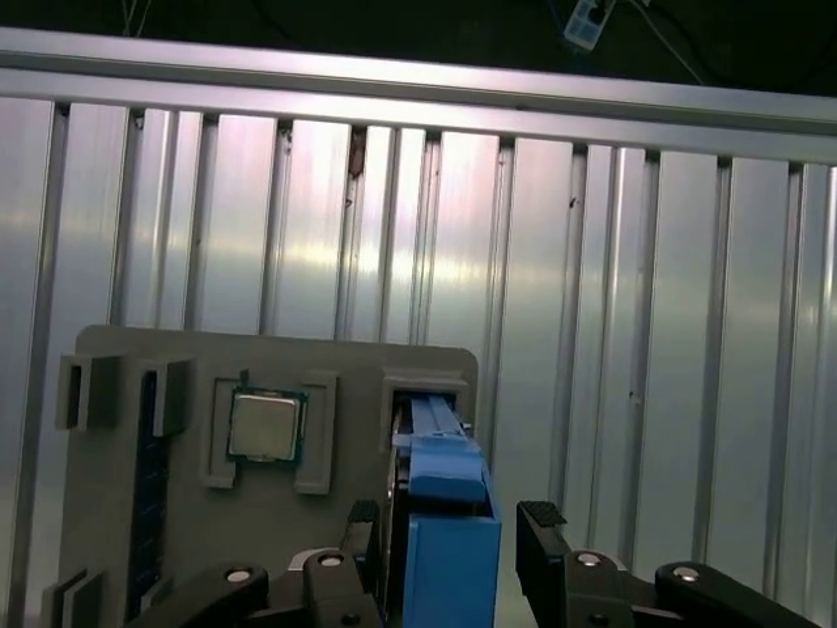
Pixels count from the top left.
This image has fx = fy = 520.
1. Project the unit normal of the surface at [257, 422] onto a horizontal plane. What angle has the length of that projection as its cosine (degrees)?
88°
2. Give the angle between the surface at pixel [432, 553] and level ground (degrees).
0°
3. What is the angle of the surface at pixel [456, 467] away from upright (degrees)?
17°
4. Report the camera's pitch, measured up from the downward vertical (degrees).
3°
